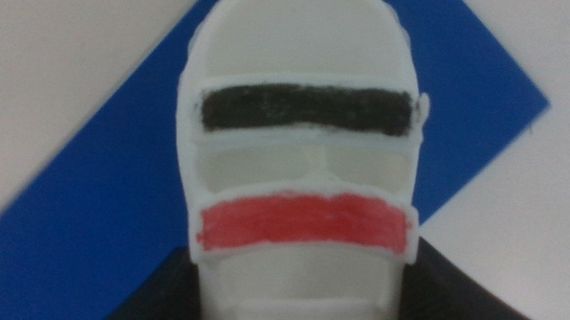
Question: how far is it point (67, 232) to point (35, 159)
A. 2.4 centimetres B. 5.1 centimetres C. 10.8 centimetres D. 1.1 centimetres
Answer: A

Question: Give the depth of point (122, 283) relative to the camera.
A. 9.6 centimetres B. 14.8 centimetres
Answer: B

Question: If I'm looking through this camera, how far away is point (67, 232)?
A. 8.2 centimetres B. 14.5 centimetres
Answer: B

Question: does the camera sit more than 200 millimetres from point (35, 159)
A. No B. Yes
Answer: A

